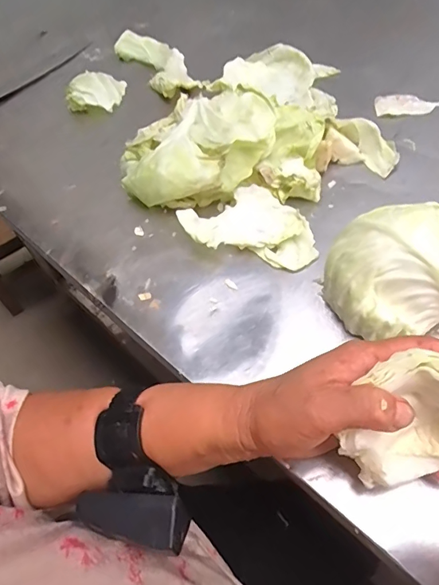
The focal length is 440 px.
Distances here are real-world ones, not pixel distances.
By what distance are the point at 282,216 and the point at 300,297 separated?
88mm

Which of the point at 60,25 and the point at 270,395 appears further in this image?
the point at 60,25

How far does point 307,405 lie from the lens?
23.5cm

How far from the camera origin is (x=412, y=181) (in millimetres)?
464

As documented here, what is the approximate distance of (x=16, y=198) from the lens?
1.609ft

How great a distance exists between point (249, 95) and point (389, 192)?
0.180m

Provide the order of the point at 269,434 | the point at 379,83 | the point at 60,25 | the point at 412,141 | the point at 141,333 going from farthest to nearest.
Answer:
the point at 60,25 → the point at 379,83 → the point at 412,141 → the point at 141,333 → the point at 269,434

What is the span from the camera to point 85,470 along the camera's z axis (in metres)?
0.302

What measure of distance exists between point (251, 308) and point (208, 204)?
13.7cm

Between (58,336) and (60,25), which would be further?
(58,336)

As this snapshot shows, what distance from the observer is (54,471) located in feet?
1.005

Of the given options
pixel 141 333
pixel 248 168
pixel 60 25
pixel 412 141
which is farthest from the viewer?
pixel 60 25

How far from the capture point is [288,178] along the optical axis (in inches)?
17.52

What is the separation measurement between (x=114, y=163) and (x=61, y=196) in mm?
73

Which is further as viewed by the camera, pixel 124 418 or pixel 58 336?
pixel 58 336

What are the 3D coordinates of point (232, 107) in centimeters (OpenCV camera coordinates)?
(1.3, -19.0, 45.6)

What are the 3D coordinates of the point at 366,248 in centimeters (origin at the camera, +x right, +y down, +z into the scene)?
(11.1, -3.4, 33.4)

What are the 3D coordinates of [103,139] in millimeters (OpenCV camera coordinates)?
(-137, -181, 525)

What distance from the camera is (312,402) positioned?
0.771 feet

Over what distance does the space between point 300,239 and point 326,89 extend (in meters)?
0.277

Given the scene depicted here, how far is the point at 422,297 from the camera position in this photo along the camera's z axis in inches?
12.77

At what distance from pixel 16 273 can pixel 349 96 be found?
43.22 inches

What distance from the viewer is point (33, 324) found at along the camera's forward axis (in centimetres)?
144.5
